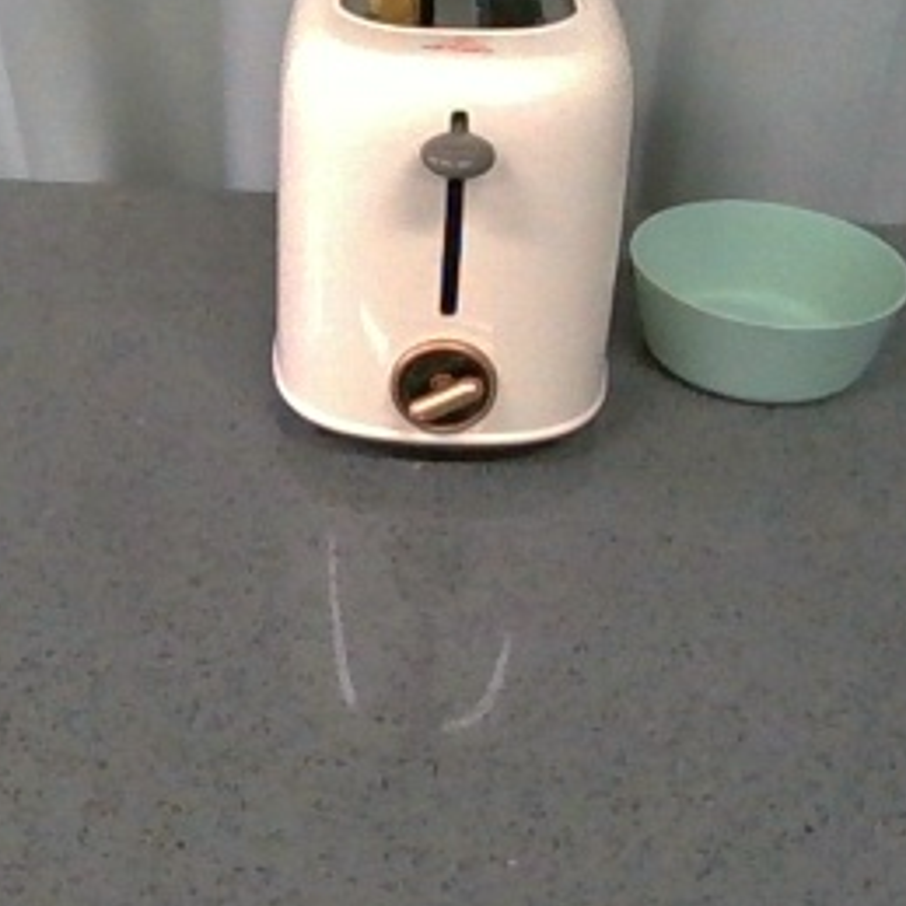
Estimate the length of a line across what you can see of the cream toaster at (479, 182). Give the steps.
Actual size ≈ 12.4 cm
Opposite edges: (277, 174), (623, 188)
Size in the image = √((623 − 277)² + (188 − 174)²) = 346 px
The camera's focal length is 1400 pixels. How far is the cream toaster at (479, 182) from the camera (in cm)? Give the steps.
Depth = focal length × actual size ÷ size in the image = 1400 × 12.4 ÷ 346 = 50.2 cm
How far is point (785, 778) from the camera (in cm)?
41.7
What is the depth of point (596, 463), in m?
0.559
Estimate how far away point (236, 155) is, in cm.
76.6
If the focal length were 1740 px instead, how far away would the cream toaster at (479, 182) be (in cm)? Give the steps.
Depth = focal length × actual size ÷ size in the image = 1740 × 12.4 ÷ 346 = 62.4 cm
